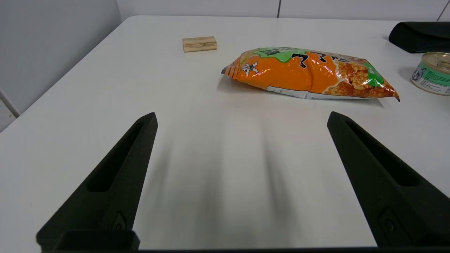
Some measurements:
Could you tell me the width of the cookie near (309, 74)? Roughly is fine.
63 millimeters

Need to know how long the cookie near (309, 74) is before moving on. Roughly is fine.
203 millimeters

